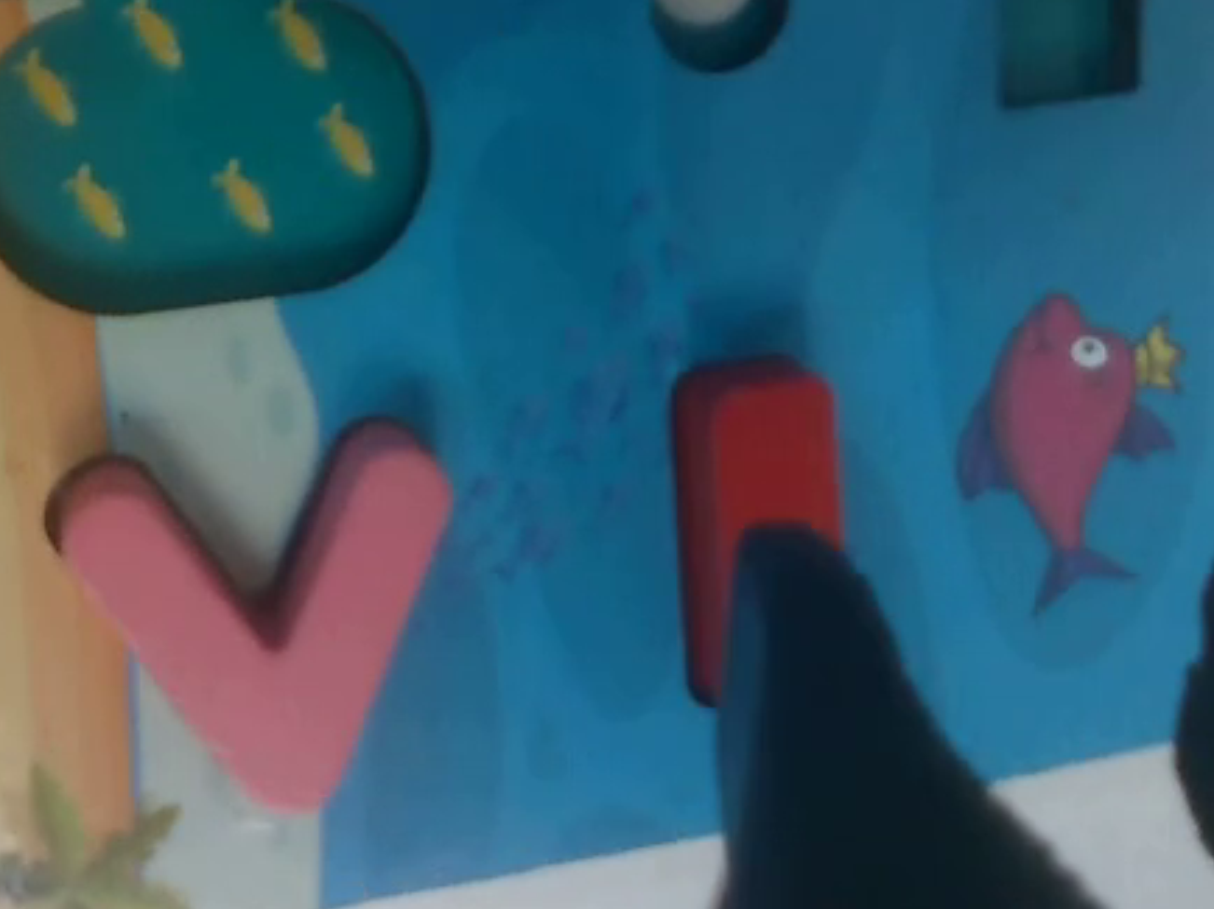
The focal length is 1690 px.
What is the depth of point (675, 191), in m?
0.164
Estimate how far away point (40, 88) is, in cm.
14.9
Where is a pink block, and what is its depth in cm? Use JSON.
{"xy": [275, 683], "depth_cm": 15.8}
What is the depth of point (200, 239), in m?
0.154
